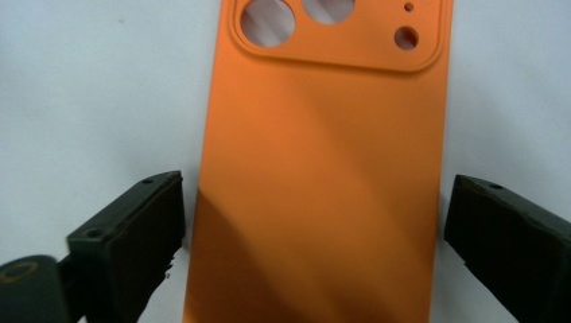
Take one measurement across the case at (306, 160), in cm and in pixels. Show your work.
Physical size ≈ 7.8 cm
Opposite edges: (202, 153), (439, 170)
Size in the image = √((439 − 202)² + (170 − 153)²) = 238 px
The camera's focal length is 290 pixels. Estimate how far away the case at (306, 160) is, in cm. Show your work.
Distance from the camera = focal length × physical size / size in the image = 290 × 7.8 / 238 = 9.5 cm
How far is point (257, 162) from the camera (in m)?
0.10
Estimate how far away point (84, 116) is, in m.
0.10
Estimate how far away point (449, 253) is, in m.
0.10
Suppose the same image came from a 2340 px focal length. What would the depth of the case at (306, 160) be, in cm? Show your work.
Distance from the camera = focal length × physical size / size in the image = 2340 × 7.8 / 238 = 76.7 cm
